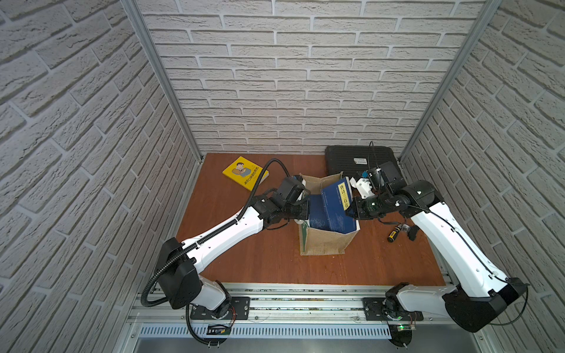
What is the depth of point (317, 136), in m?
1.165
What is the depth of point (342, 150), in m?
1.172
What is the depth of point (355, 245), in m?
0.909
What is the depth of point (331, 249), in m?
0.882
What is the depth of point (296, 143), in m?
1.201
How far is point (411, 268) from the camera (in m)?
0.854
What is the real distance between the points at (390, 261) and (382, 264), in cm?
3.9
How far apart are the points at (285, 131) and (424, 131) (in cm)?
71.3
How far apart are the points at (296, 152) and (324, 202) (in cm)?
51.6
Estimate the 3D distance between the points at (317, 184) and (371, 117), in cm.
49.0
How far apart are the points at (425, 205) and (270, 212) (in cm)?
34.7
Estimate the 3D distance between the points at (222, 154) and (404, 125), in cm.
101.2
